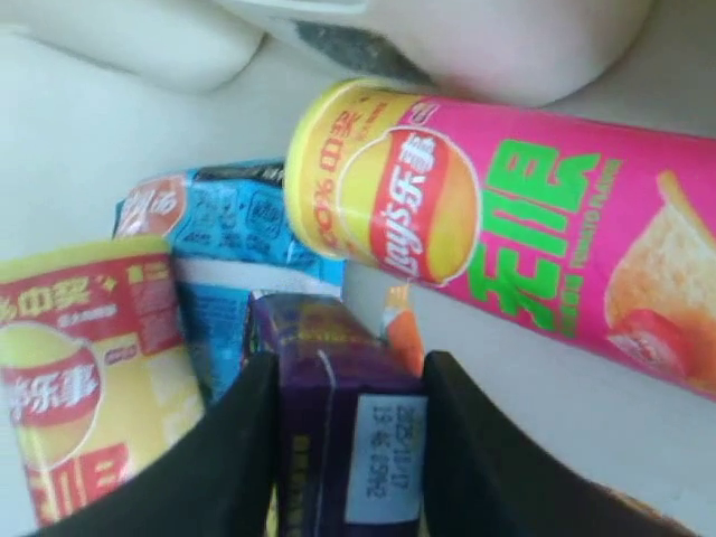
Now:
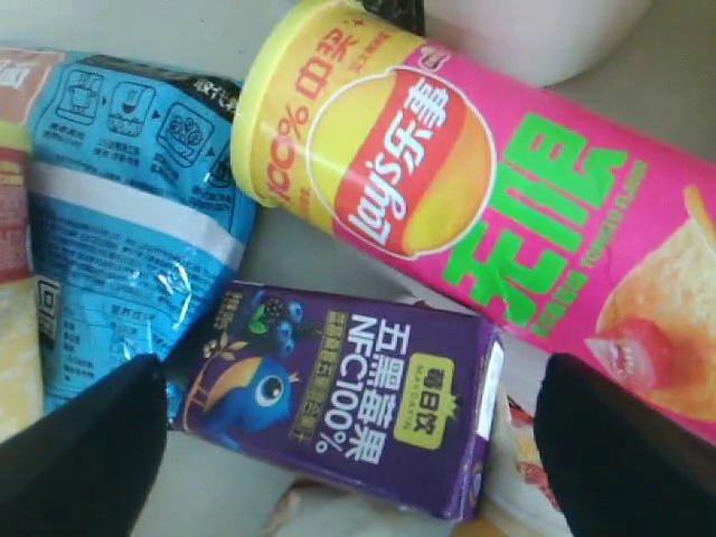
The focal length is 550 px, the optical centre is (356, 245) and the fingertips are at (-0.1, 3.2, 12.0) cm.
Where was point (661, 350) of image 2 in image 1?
[674, 337]
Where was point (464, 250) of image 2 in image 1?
[476, 270]
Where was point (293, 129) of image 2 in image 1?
[325, 197]
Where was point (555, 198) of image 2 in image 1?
[536, 211]
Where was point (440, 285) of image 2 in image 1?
[476, 303]
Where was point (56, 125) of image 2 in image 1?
[193, 233]
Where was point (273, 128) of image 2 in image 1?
[312, 199]
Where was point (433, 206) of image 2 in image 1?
[440, 238]
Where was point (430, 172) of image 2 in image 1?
[429, 211]
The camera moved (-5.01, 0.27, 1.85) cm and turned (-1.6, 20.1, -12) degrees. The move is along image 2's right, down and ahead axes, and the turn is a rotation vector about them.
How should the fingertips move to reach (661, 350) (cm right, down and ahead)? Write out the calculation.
In image 1: (674, 337)
Lens distortion: small
Corrected for the turn = (674, 337) rotated by (1.6, -20.1, 12) degrees = (432, 349)
Shift in x = 432 − 661 = -229 px
Pixels from centre = 432 − 356 = 76 px
Depth = (focal length × move right − pixels from centre × move ahead) ÷ shift = (550 × (-5.01) − 76 × 1.85) ÷ (-229) = (-2755.5 − 140.6) ÷ (-229) = -2896.1 ÷ (-229) = 12.6 cm
Right of the camera = (x − centre x) × depth ÷ focal length = (661 − 356) × 12.6 ÷ 550 = 7.0 cm
Down from the camera = (y − centre y) × depth ÷ focal length = (350 − 245) × 12.6 ÷ 550 = 2.4 cm
From the fingertips = (right, down, depth) − fingertips = (7.0, 2.4, 12.6) − (-0.1, 3.2, 12.0) = (7.1, -0.8, 0.6) cm
Would the fingertips close on that exact spot? no
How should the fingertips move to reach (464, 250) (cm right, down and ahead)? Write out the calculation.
In image 1: (476, 270)
Lens distortion: small
Corrected for the turn = (476, 270) rotated by (1.6, -20.1, 12) degrees = (276, 258)
Shift in x = 276 − 464 = -188 px
Pixels from centre = 276 − 356 = -80 px
Depth = (focal length × move right − pixels from centre × move ahead) ÷ shift = (550 × (-5.01) − (-80) × 1.85) ÷ (-188) = (-2755.5 − (-148)) ÷ (-188) = -2607.5 ÷ (-188) = 13.9 cm
Right of the camera = (x − centre x) × depth ÷ focal length = (464 − 356) × 13.9 ÷ 550 = 2.7 cm
Down from the camera = (y − centre y) × depth ÷ focal length = (250 − 245) × 13.9 ÷ 550 = 0.1 cm
From the fingertips = (right, down, depth) − fingertips = (2.7, 0.1, 13.9) − (-0.1, 3.2, 12.0) = (2.8, -3.1, 1.9) cm
Would the fingertips close on that exact spot? no
